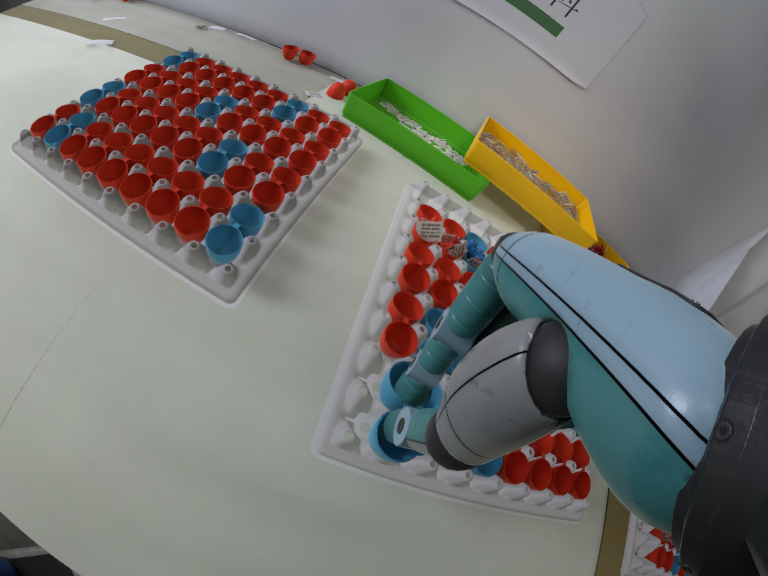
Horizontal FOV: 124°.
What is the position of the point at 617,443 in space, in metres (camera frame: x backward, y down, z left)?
(-0.053, 0.030, -0.044)

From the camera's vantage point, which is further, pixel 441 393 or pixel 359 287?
pixel 359 287

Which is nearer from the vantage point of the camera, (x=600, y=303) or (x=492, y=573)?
(x=600, y=303)

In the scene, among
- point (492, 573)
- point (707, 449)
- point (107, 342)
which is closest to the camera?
point (707, 449)

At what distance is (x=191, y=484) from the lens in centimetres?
17.3

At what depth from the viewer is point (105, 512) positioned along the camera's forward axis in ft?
0.442

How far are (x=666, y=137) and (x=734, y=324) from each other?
0.689m

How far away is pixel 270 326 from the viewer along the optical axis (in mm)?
261

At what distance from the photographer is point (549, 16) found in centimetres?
41.0

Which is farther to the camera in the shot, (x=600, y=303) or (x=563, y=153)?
(x=563, y=153)

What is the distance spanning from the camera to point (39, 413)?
0.461 ft

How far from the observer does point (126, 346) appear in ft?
0.648

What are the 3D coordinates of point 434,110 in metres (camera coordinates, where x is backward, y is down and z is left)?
(-0.570, -0.315, -0.090)

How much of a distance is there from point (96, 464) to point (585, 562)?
44.2 centimetres

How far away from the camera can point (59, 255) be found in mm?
197

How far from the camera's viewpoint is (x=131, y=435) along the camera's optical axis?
17.0 centimetres

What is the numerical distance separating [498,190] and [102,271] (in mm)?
581

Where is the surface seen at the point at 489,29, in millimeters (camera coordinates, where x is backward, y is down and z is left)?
(-459, -427, -174)

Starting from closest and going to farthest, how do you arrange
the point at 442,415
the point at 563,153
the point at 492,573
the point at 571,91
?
the point at 442,415 → the point at 492,573 → the point at 571,91 → the point at 563,153

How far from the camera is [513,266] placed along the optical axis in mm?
114

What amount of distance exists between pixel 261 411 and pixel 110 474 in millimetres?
115

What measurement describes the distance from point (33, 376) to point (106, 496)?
0.095m

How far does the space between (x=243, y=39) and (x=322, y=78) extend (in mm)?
194
